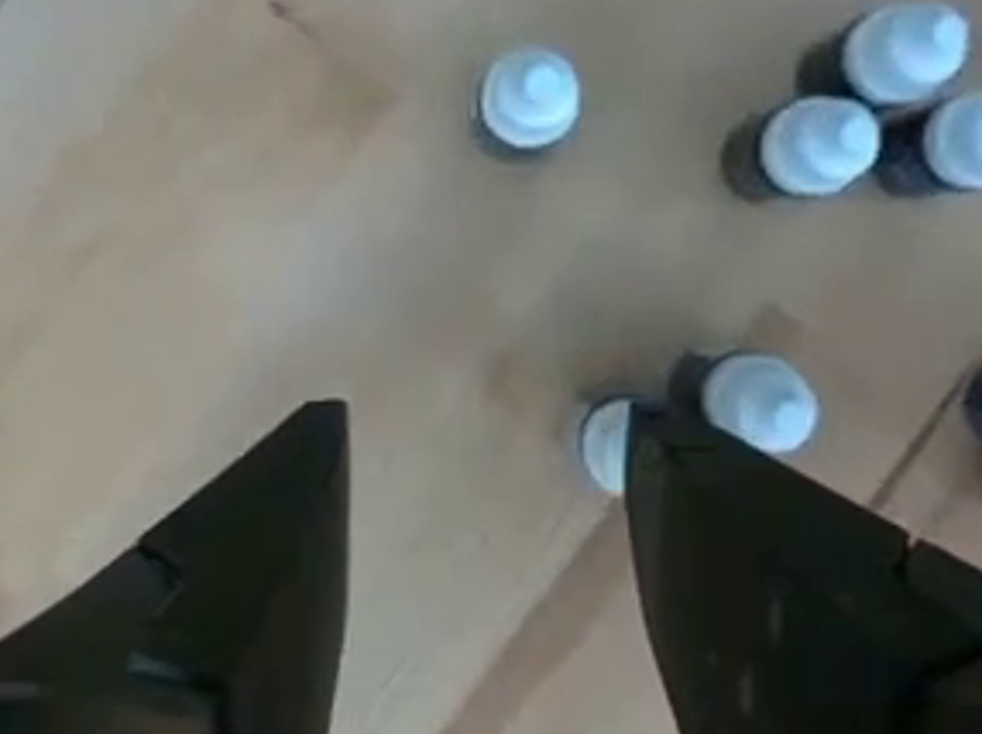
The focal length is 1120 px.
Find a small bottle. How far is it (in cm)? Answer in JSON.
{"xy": [969, 142], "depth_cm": 19.8}
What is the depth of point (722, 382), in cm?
20.5
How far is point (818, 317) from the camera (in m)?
0.235
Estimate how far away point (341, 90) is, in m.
0.236
